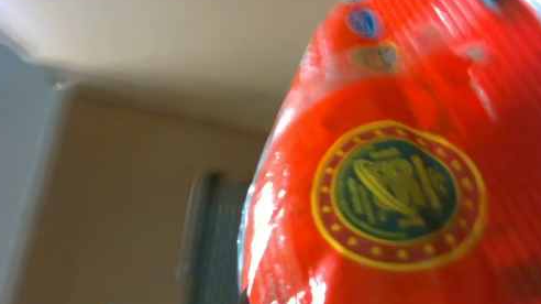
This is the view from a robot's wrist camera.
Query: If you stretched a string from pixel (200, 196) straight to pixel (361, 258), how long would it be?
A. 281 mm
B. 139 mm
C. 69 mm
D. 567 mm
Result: D
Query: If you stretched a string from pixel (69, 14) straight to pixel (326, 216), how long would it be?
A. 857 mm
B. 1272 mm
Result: A
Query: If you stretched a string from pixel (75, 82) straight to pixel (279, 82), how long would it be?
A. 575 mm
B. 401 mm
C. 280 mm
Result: A
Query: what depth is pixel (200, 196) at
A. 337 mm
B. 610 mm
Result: B
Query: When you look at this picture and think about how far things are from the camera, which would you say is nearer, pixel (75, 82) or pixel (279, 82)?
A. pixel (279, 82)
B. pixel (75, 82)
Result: A
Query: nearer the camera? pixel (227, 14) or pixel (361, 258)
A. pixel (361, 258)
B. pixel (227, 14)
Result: A
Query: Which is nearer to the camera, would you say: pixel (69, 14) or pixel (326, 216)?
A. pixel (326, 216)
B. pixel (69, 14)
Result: A
